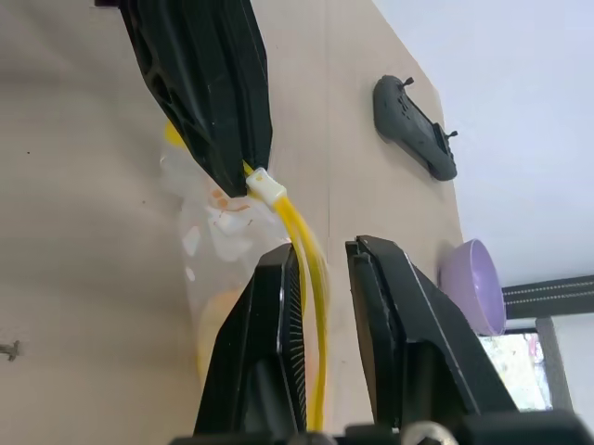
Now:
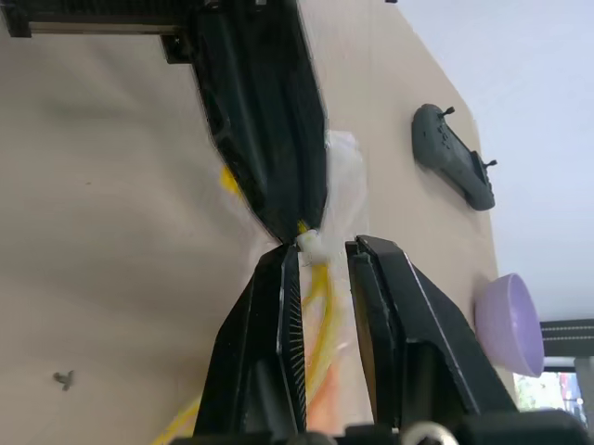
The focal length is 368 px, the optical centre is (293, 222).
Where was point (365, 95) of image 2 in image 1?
[323, 65]
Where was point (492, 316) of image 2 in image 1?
[456, 280]
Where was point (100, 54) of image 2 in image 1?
[30, 10]
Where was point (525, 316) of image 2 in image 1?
[487, 280]
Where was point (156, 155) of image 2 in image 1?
[101, 120]
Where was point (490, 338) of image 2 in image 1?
[455, 301]
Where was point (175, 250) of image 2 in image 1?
[128, 218]
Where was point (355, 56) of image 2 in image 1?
[312, 25]
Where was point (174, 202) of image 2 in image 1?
[123, 169]
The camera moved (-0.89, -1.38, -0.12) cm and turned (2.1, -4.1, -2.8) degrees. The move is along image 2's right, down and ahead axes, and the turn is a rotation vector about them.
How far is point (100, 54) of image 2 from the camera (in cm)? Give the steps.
Same point in image 1: (30, 10)
Lens distortion: small
With the camera's turn undone = (30, 10) rotated by (-2.1, 4.1, 2.8) degrees = (82, 25)
Shift in y = 25 − 54 = -29 px
Pixels from centre = 25 − 222 = -197 px
Depth = (focal length × move down − pixels from centre × move ahead) / shift = (368 × (-1.38) − (-197) × (-0.12)) / (-29) = (-507.84 − 23.64) / (-29) = -531.48 / (-29) = 18.3 cm
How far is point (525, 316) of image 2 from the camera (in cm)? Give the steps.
Same point in image 1: (487, 280)
Lens distortion: small
With the camera's turn undone = (487, 280) rotated by (-2.1, 4.1, 2.8) degrees = (520, 307)
Shift in y = 307 − 316 = -9 px, too small to triangulate
Estimated depth ≈ 45.1 cm
